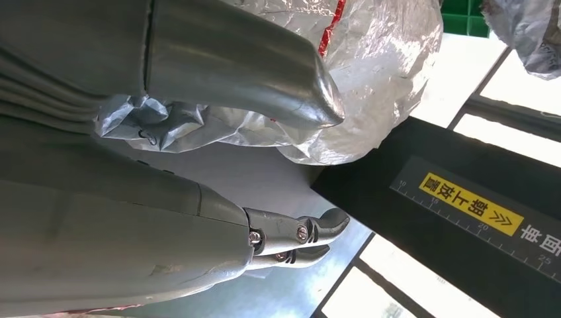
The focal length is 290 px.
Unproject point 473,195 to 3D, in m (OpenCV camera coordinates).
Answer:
(0.178, 0.031, 0.260)

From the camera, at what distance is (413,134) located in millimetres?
311

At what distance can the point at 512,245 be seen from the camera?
0.231m

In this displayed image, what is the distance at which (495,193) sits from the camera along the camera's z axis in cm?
25.1

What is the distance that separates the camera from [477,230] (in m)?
0.249

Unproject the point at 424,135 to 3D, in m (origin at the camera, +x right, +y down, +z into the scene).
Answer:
(0.155, -0.028, 0.304)

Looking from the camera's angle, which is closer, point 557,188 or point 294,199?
point 557,188

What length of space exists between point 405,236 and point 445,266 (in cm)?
4.2

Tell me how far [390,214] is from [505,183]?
104mm

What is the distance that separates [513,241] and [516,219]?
1.8 centimetres

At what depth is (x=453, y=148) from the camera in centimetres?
28.4

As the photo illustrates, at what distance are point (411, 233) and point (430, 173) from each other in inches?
2.52

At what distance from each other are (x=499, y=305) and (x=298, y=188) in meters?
0.223

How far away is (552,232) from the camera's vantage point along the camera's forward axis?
0.220 metres

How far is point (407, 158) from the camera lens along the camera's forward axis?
30.7cm

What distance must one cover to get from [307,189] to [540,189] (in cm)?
23.4

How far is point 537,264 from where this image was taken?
0.718 ft

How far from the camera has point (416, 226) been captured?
28.0 centimetres

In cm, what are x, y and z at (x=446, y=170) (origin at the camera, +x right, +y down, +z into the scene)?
(16.5, 0.9, 28.0)
